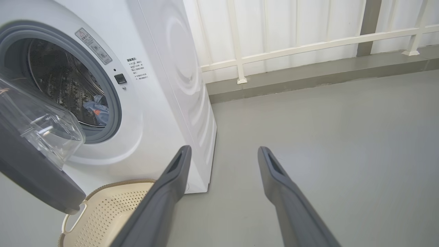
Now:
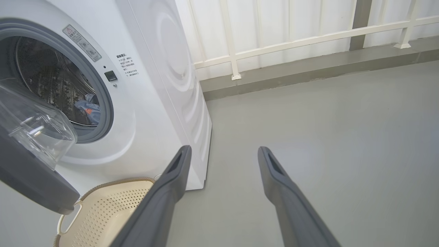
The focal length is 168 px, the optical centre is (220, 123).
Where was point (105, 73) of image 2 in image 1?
[115, 76]
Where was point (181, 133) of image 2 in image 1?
[187, 136]
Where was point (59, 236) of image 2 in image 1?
[63, 235]
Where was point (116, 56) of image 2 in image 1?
[127, 60]
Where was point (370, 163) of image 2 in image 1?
[377, 171]
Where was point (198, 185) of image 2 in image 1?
[202, 188]
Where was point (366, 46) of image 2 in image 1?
[374, 53]
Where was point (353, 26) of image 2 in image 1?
[361, 33]
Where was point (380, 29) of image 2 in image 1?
[389, 36]
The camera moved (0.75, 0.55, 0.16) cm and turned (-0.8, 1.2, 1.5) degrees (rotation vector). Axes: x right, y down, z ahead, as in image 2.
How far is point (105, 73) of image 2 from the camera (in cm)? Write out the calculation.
Same point in image 1: (115, 76)
Lens distortion: small
Corrected for the turn = (115, 76) rotated by (0.8, -1.2, -1.5) degrees = (108, 76)
Shift in x = 108 - 105 = 3 px, too small to triangulate
Depth by eye ≈ 37.1 cm
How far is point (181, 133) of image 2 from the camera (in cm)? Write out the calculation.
Same point in image 1: (187, 136)
Lens distortion: small
Corrected for the turn = (187, 136) rotated by (0.8, -1.2, -1.5) degrees = (184, 135)
Shift in x = 184 - 181 = 3 px, too small to triangulate
Depth by eye ≈ 47.8 cm
